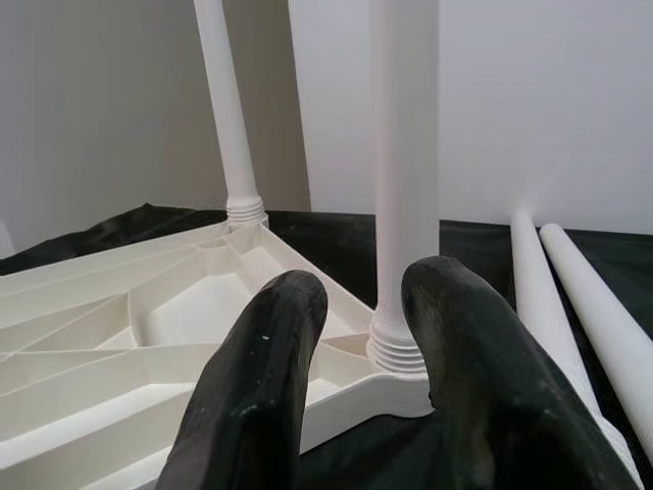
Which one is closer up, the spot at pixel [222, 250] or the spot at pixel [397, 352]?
The spot at pixel [397, 352].

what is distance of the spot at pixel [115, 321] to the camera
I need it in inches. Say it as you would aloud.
Fourteen inches.

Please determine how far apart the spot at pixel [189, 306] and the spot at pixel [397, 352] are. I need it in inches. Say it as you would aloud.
Nine inches.

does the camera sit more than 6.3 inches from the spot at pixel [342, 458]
Yes.

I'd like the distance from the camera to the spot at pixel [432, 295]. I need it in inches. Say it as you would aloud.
Three inches.

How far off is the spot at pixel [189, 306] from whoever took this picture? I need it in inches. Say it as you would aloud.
Fifteen inches.

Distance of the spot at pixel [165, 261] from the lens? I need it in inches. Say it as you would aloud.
Sixteen inches.

